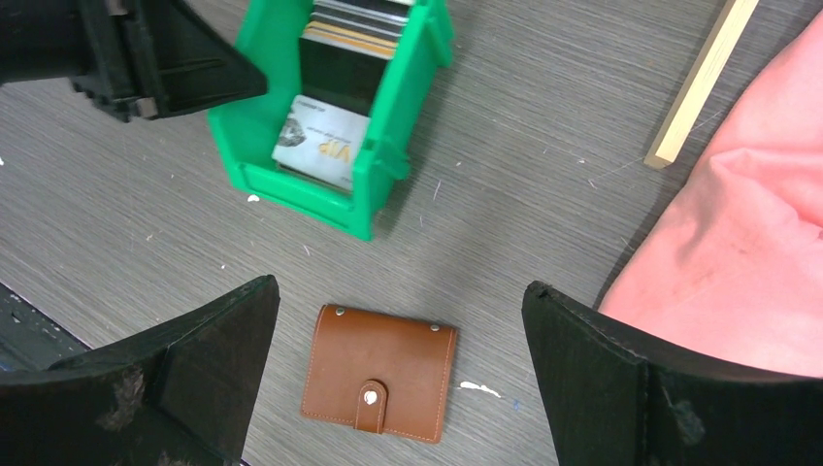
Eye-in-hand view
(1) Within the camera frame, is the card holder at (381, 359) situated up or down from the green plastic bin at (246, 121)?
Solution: Down
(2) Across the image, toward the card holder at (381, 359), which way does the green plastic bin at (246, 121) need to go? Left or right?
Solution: Right
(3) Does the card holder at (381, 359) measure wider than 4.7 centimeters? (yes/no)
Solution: Yes
